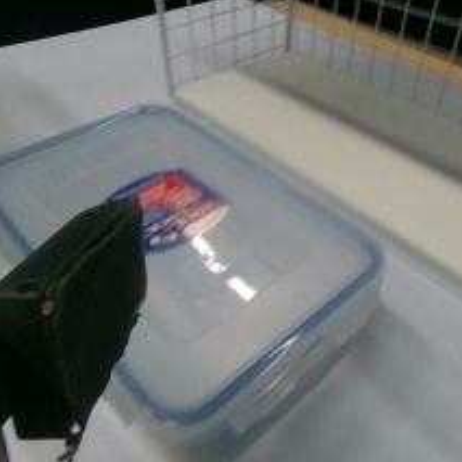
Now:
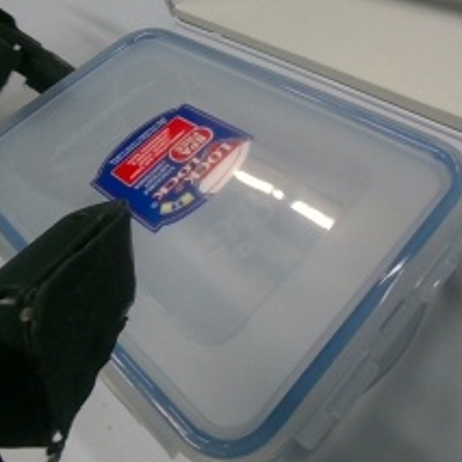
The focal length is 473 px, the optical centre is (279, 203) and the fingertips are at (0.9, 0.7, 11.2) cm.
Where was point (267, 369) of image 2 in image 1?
[213, 368]
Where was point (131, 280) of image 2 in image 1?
[143, 277]
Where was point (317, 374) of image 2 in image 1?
[252, 376]
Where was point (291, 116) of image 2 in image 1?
[262, 194]
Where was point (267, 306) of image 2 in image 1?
[220, 327]
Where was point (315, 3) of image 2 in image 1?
[290, 116]
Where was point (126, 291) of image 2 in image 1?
[139, 288]
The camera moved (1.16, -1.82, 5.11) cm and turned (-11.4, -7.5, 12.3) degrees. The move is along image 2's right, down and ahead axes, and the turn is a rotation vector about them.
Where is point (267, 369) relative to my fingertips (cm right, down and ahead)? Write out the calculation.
Match in image 1: (213, 368)
Lens distortion: small
Corrected for the turn = (213, 368) rotated by (11.4, 7.5, -12.3) degrees = (302, 271)
Parallax in y = 271 - 369 = -98 px
Pixels from centre = 271 - 203 = 68 px
Depth = (focal length × move down - pixels from centre × move ahead) / parallax = (473 × (-1.82) - 68 × 5.11) / (-98) = (-860.86 - 347.48) / (-98) = -1208.34 / (-98) = 12.3 cm
Right of the camera = (x - centre x) × depth / focal length = (267 - 279) × 12.3 / 473 = -0.3 cm
Down from the camera = (y - centre y) × depth / focal length = (369 - 203) × 12.3 / 473 = 4.3 cm
From the fingertips = (right, down, depth) - fingertips = (-0.3, 4.3, 12.3) - (0.9, 0.7, 11.2) = (-1.2, 3.6, 1.1) cm
If I closed now, would that point be between the fingertips? no
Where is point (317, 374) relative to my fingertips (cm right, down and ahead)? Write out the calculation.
Match in image 1: (252, 376)
Lens distortion: small
Corrected for the turn = (252, 376) rotated by (11.4, 7.5, -12.3) degrees = (340, 272)
Parallax in y = 272 - 374 = -102 px
Pixels from centre = 272 - 203 = 69 px
Depth = (focal length × move down - pixels from centre × move ahead) / parallax = (473 × (-1.82) - 69 × 5.11) / (-102) = (-860.86 - 352.59) / (-102) = -1213.45 / (-102) = 11.9 cm
Right of the camera = (x - centre x) × depth / focal length = (317 - 279) × 11.9 / 473 = 1.0 cm
Down from the camera = (y - centre y) × depth / focal length = (374 - 203) × 11.9 / 473 = 4.3 cm
From the fingertips = (right, down, depth) - fingertips = (1.0, 4.3, 11.9) - (0.9, 0.7, 11.2) = (0.1, 3.6, 0.7) cm
If I closed now, would that point be between the fingertips? no
